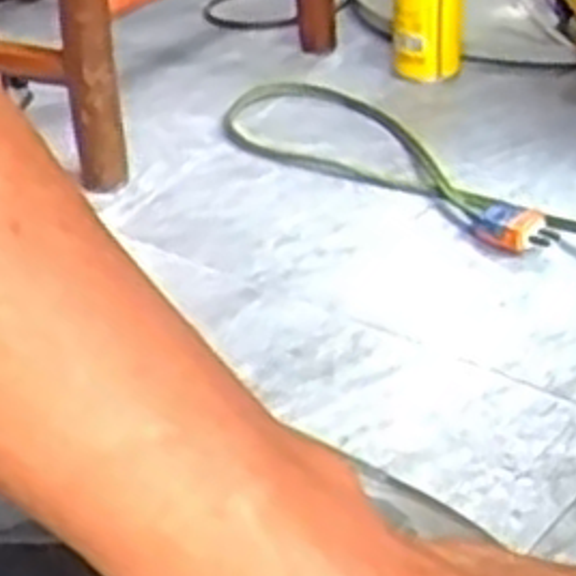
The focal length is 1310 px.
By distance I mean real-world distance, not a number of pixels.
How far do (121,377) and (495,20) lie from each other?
44.64 inches

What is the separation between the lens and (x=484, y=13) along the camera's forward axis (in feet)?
4.428

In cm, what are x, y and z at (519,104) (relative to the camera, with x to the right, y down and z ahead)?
(21.0, -16.7, 117.0)

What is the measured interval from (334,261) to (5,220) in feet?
2.284

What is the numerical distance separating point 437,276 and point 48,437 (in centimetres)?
67.4

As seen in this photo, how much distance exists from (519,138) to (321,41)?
0.282 meters

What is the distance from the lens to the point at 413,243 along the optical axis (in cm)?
95.3

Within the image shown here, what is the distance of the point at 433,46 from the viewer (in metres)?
1.202

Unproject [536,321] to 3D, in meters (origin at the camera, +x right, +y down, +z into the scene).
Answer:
(0.162, 0.022, 0.848)

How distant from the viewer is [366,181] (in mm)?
1031

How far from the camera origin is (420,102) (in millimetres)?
1226

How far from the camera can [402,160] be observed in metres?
1.071

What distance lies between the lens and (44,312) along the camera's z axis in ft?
0.845

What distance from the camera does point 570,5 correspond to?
1213mm

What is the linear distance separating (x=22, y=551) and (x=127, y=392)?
113mm

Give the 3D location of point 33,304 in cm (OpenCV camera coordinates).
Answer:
(-4.9, 0.3, 25.7)

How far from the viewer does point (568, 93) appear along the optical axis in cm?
118.5
